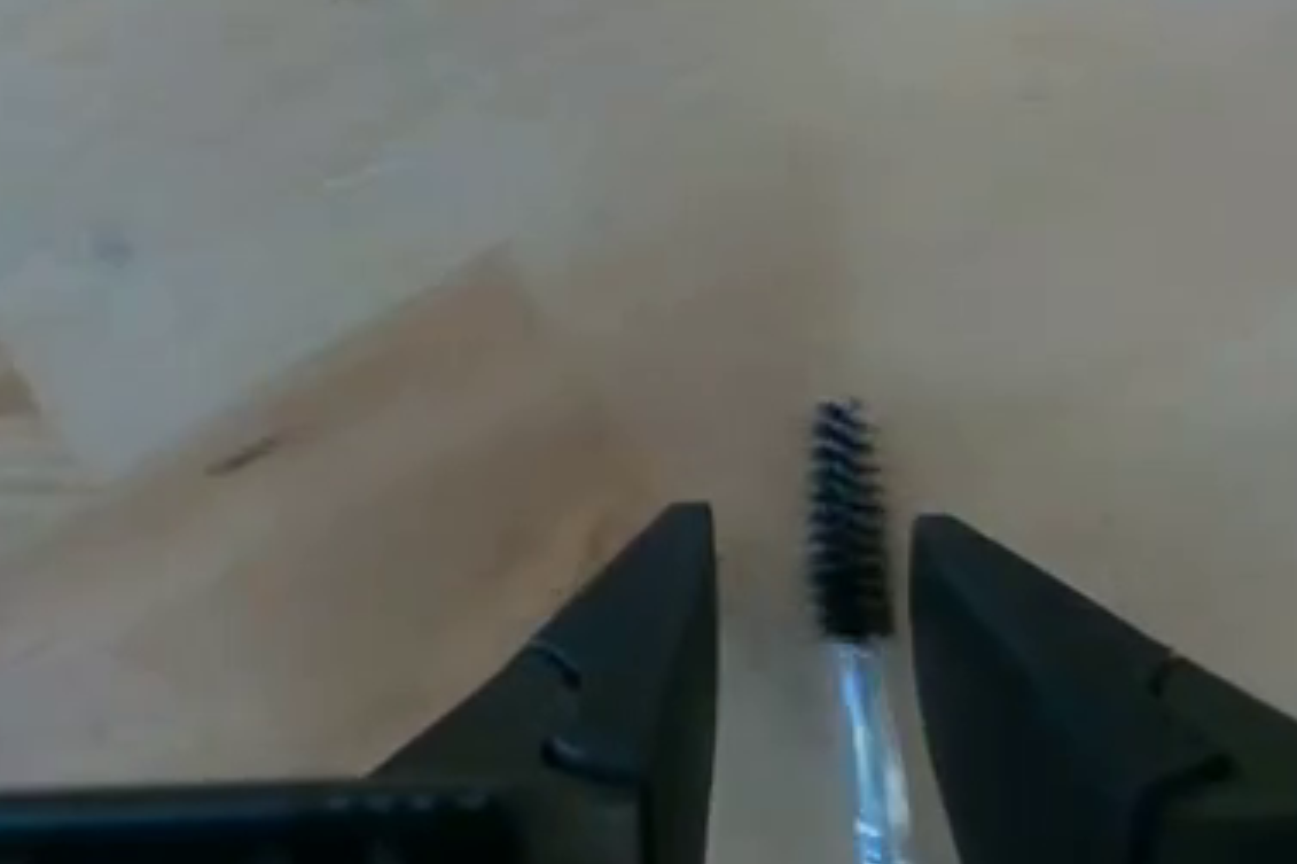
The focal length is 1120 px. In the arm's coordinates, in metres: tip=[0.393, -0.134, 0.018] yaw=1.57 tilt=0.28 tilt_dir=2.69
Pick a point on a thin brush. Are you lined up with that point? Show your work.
Thin brush: pixel (848, 531)
Going straight down, the gripper lands at: (825, 554)
Offset right in the picture ~ 0.002 m
Offset up in the picture ~ 0.003 m
Picture right, in the arm's axes = (cos(yaw), sin(yaw)) = (cos(1.57), sin(1.57)) = (0.001, 1.000)
Picture up, in the arm's axes = (-sin(yaw), cos(yaw)) = (-1.000, 0.001)
Move = offset right * picture right + offset up * picture up = 0.002 * (0.001, 1.000) + 0.003 * (-1.000, 0.001) = (-0.003, 0.002) m
Target = tip + move = (0.393, -0.134) + (-0.003, 0.002) = (0.390, -0.132) m
Distance to move = sqrt((-0.003)**2 + 0.002**2) = 0.004 m
Lined up (within 0.02 m)? 0.004 < 0.02, so yes
